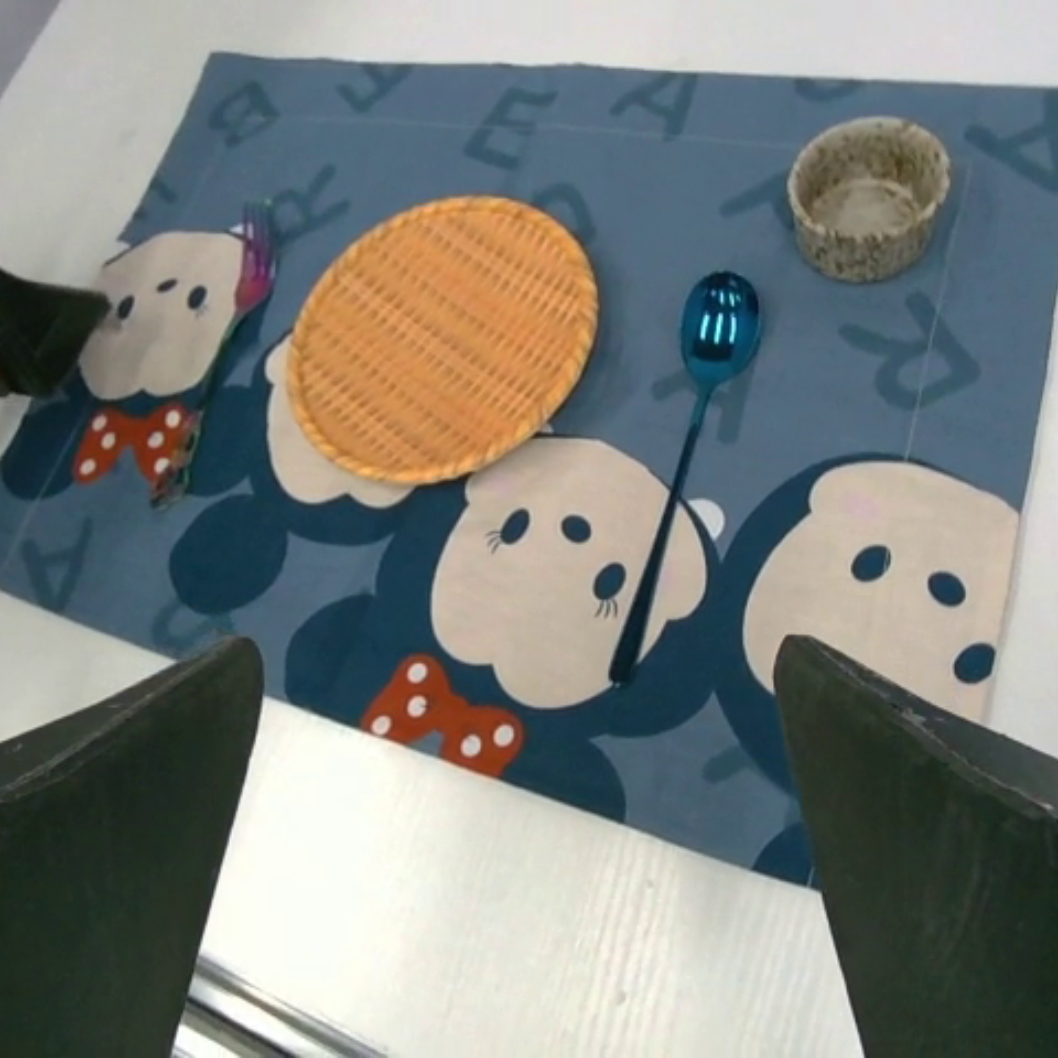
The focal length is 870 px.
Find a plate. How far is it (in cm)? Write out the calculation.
Position in the image: (446, 336)
Edge pixels: (303, 431), (580, 247)
Apparent span = sqrt((580 - 303)^2 + (431 - 247)^2) = 333 px
True span: about 17.8 cm
Depth = focal length * true span / apparent span = 870 * 17.8 / 333 = 46.5 cm
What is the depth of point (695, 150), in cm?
48.3
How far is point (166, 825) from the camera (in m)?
0.110
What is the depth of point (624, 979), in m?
0.348
